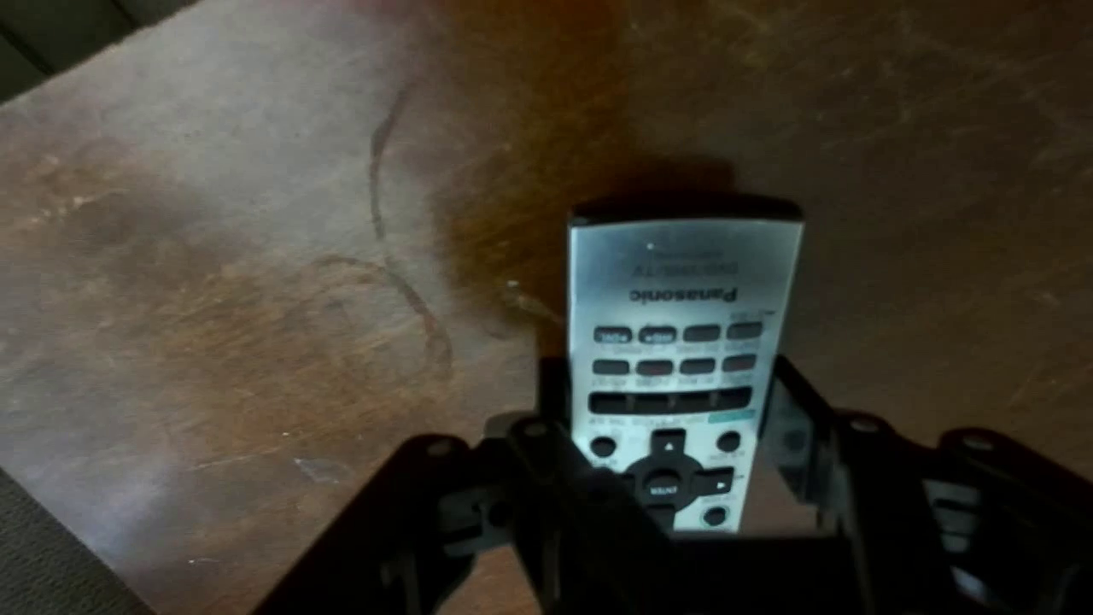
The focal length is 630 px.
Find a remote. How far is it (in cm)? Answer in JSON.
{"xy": [680, 257], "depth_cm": 13.7}
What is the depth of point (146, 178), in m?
0.15
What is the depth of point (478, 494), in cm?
11.4
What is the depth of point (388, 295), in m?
0.17
